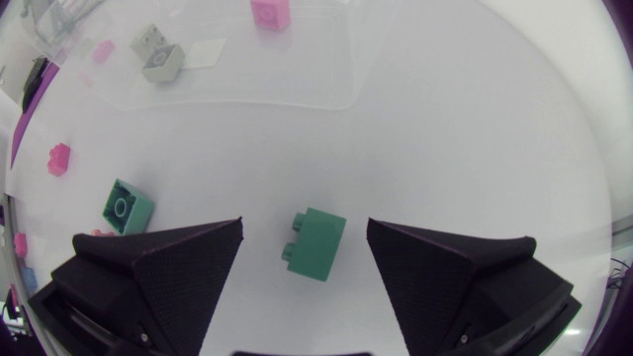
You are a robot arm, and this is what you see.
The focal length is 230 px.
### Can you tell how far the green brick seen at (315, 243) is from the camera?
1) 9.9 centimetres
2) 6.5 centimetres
1

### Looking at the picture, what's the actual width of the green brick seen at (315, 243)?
2.0 centimetres

